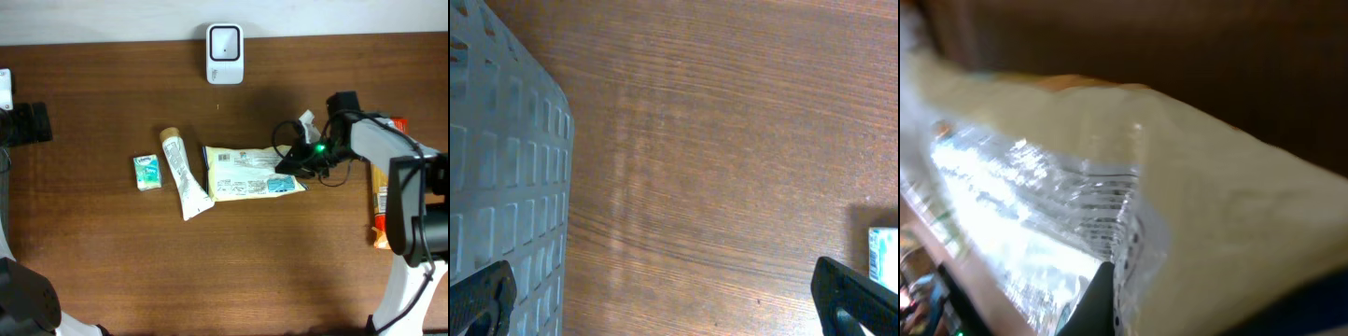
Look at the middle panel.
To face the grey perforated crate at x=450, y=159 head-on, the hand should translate 83 millimeters to the left and 24 millimeters up.
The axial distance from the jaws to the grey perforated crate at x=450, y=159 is 35 millimeters.
